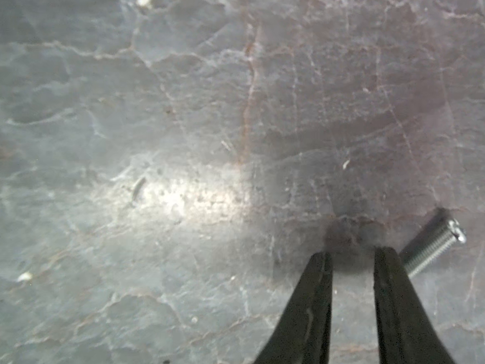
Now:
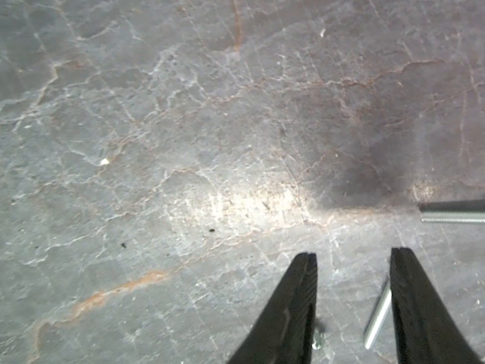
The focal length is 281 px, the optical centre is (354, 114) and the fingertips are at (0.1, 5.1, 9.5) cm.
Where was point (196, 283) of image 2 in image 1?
out of view
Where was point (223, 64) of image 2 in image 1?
[216, 181]
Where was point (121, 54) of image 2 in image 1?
[73, 151]
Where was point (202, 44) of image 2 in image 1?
[193, 155]
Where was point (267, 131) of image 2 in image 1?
[259, 261]
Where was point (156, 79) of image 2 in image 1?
[120, 187]
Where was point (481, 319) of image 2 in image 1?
out of view
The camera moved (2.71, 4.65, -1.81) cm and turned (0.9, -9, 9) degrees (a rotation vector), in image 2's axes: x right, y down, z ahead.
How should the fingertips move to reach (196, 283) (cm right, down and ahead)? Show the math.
Match in image 1: out of view, so can't triangulate
Depth by eye ≈ 13.5 cm
Right of the camera ≈ -7.6 cm
Down from the camera ≈ 7.6 cm
From the fingertips = (right, down, depth) − fingertips = (-7.6, 7.6, 13.5) − (0.1, 5.1, 9.5) = (-7.7, 2.5, 4.0) cm
Between the fingers? no
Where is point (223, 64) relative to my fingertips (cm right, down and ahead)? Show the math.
Match in image 1: (216, 181)
Lens distortion: small
With the camera's turn undone = (216, 181) rotated by (-0.9, 9, -9) degrees = (278, 198)
Shift in y = 198 − 64 = 134 px
Pixels from centre = 198 − 114 = 84 px
Depth = (focal length × move down − pixels from centre × move ahead) ÷ shift = (281 × 4.65 − 84 × (-1.81)) ÷ 134 = (1306.65 − (-152.04)) ÷ 134 = 1458.69 ÷ 134 = 10.9 cm
Right of the camera = (x − centre x) × depth ÷ focal length = (223 − 354) × 10.9 ÷ 281 = -5.1 cm
Down from the camera = (y − centre y) × depth ÷ focal length = (64 − 114) × 10.9 ÷ 281 = -1.9 cm
From the fingertips = (right, down, depth) − fingertips = (-5.1, -1.9, 10.9) − (0.1, 5.1, 9.5) = (-5.2, -7.0, 1.4) cm
Between the fingers? no
